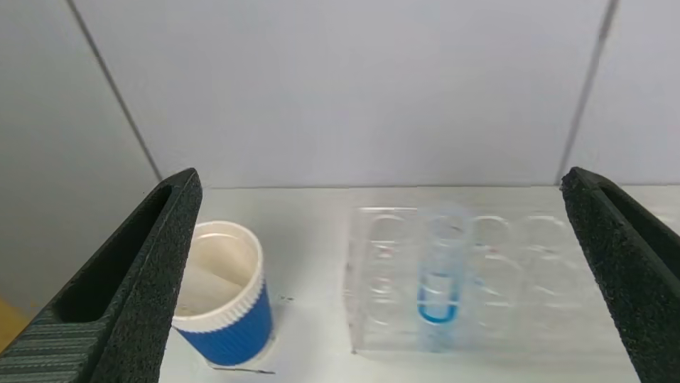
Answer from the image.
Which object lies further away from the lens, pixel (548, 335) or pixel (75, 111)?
Pixel (75, 111)
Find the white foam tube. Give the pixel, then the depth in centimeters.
I can't spot any white foam tube.
